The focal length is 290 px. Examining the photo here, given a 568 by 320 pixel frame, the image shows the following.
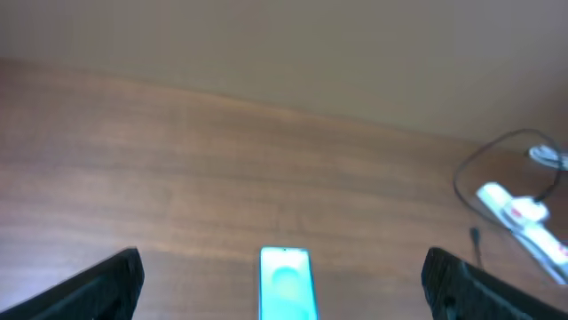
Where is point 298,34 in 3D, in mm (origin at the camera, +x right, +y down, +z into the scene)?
(27, -246, 559)

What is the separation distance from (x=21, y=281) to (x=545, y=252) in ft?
2.520

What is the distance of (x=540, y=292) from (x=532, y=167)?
42.4 centimetres

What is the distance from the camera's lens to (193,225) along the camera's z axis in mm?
401

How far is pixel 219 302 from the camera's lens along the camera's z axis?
0.337 meters

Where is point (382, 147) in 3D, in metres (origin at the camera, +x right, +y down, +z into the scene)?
(0.222, -0.031, 0.651)

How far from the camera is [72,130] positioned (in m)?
0.470

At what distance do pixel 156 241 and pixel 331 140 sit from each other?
0.397 m

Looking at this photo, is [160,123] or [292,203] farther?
[160,123]

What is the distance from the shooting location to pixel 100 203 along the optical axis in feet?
1.281

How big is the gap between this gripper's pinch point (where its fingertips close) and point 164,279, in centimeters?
30.3

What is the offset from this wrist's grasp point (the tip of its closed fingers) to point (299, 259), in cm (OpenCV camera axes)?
(2.1, 10.1, 29.9)

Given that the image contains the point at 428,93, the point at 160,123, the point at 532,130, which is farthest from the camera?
the point at 532,130

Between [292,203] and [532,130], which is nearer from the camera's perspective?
[292,203]

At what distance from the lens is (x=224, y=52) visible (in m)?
0.580

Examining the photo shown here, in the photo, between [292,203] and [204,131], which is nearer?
[292,203]

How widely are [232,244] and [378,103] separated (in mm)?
477

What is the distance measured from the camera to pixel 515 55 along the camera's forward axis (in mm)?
600

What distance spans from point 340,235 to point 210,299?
0.694 feet

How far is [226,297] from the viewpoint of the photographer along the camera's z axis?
0.343 meters

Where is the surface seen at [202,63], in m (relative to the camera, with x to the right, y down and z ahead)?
(-0.170, -0.201, 0.595)

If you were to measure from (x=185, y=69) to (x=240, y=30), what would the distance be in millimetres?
146

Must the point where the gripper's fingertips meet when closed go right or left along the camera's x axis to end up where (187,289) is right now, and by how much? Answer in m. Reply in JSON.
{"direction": "left", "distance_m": 0.114}

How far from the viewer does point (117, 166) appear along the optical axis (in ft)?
1.447

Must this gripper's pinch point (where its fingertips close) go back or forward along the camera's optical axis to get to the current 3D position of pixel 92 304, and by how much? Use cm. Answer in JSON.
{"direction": "back", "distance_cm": 2.5}

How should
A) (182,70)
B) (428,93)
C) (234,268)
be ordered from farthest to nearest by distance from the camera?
(428,93)
(182,70)
(234,268)

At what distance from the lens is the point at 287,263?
0.385 meters
